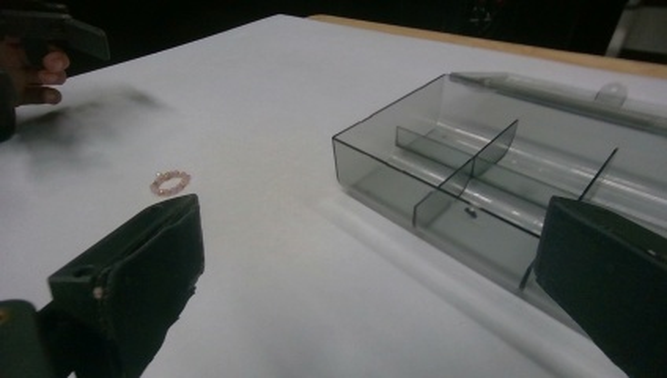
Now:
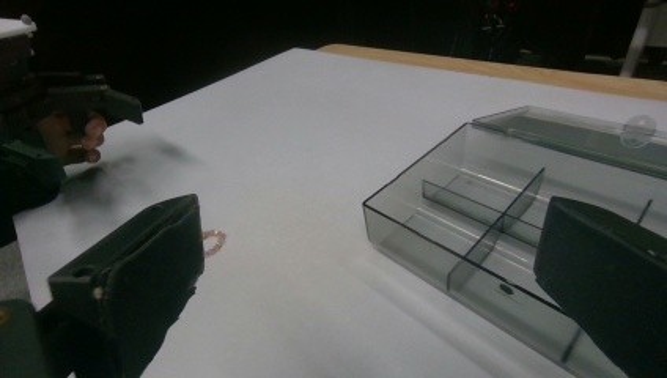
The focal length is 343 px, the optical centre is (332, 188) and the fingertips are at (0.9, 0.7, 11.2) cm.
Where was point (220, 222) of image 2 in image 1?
[186, 164]
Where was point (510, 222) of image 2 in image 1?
[481, 168]
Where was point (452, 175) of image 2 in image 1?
[428, 129]
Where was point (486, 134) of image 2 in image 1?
[464, 87]
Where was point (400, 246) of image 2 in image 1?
[370, 189]
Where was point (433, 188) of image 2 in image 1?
[408, 135]
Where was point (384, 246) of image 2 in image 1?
[354, 188]
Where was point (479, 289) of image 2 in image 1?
[444, 226]
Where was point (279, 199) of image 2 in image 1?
[249, 145]
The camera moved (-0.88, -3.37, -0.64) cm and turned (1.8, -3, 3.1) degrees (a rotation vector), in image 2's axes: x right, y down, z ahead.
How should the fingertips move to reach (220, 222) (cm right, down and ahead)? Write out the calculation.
In image 1: (186, 164)
Lens distortion: small
Without the rotation = (186, 164) rotated by (-1.8, 3, -3.1) degrees = (206, 182)
Shift in y = 182 - 222 = -40 px
Pixels from centre = 182 - 188 = -6 px
Depth = (focal length × move down - pixels from centre × move ahead) / shift = (343 × (-3.37) - (-6) × (-0.64)) / (-40) = (-1155.91 - 3.84) / (-40) = -1159.75 / (-40) = 29.0 cm
Right of the camera = (x - centre x) × depth / focal length = (220 - 332) × 29.0 / 343 = -9.5 cm
Down from the camera = (y - centre y) × depth / focal length = (222 - 188) × 29.0 / 343 = 2.9 cm
Offset = (right, down, depth) - fingertips = (-9.5, 2.9, 29.0) - (0.9, 0.7, 11.2) = (-10.4, 2.2, 17.8) cm
Between the fingers? no
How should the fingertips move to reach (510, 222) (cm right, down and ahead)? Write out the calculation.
In image 1: (481, 168)
Lens distortion: small
Without the rotation = (481, 168) rotated by (-1.8, 3, -3.1) degrees = (502, 170)
Shift in y = 170 - 222 = -52 px
Pixels from centre = 170 - 188 = -18 px
Depth = (focal length × move down - pixels from centre × move ahead) / shift = (343 × (-3.37) - (-18) × (-0.64)) / (-52) = (-1155.91 - 11.52) / (-52) = -1167.43 / (-52) = 22.5 cm
Right of the camera = (x - centre x) × depth / focal length = (510 - 332) × 22.5 / 343 = 11.7 cm
Down from the camera = (y - centre y) × depth / focal length = (222 - 188) × 22.5 / 343 = 2.2 cm
Offset = (right, down, depth) - fingertips = (11.7, 2.2, 22.5) - (0.9, 0.7, 11.2) = (10.8, 1.5, 11.3) cm
Between the fingers? no
